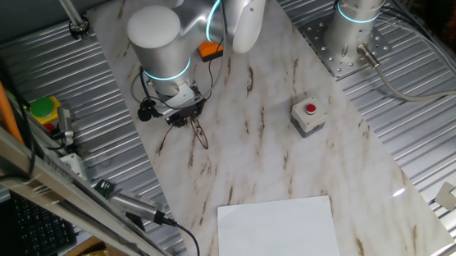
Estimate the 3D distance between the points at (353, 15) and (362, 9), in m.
0.034
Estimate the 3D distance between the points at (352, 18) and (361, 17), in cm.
2.5
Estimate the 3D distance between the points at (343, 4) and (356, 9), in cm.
4.4
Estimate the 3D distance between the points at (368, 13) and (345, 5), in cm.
6.8
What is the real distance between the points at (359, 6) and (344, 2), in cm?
4.6
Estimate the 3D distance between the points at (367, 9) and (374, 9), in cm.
2.3
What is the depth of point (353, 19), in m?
1.082
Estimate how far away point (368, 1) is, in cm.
101.5
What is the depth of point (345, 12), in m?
1.081
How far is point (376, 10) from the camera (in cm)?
106.2
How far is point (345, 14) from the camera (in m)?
1.086
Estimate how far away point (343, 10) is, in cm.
108.4
